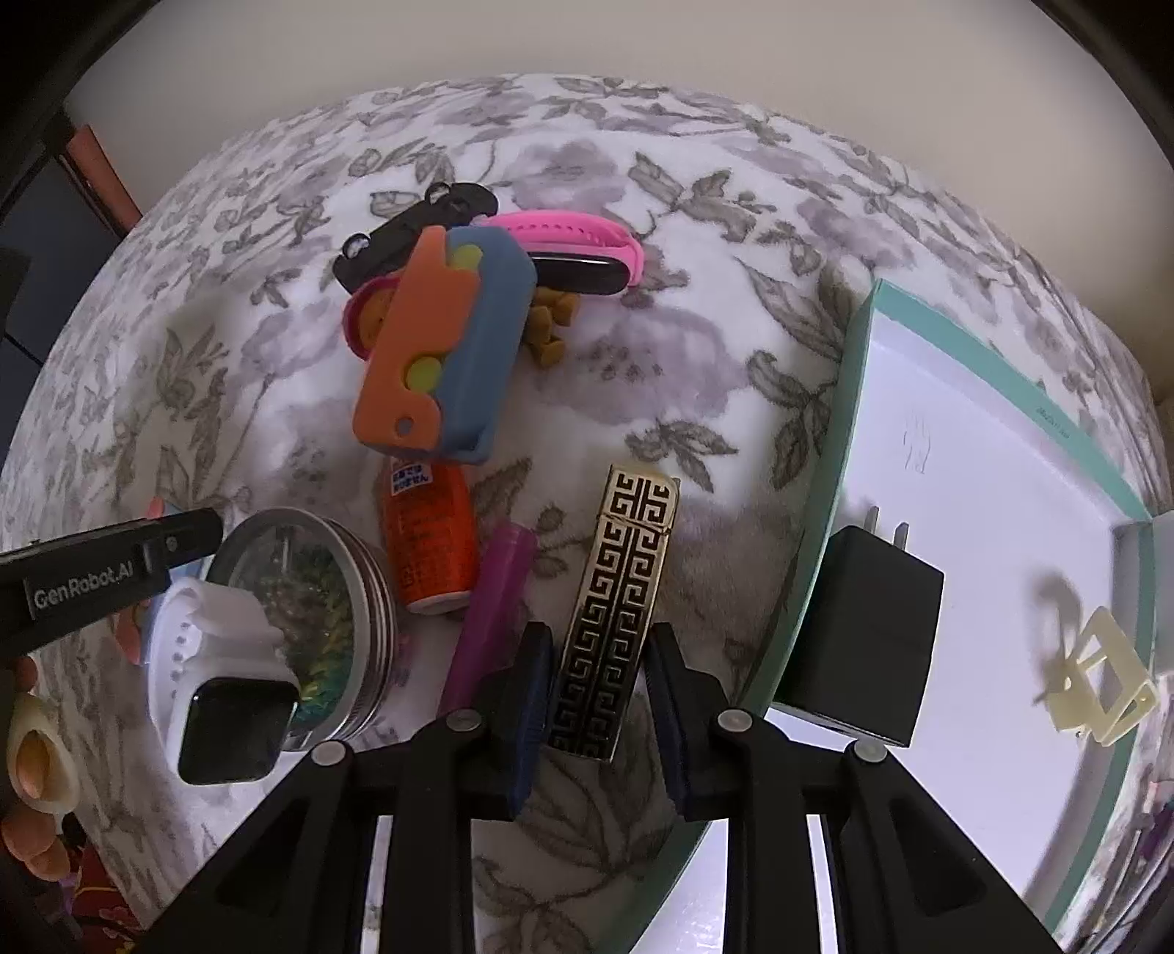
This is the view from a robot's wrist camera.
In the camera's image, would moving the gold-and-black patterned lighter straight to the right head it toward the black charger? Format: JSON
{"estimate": "yes"}
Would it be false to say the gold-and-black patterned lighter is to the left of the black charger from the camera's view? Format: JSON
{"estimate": "no"}
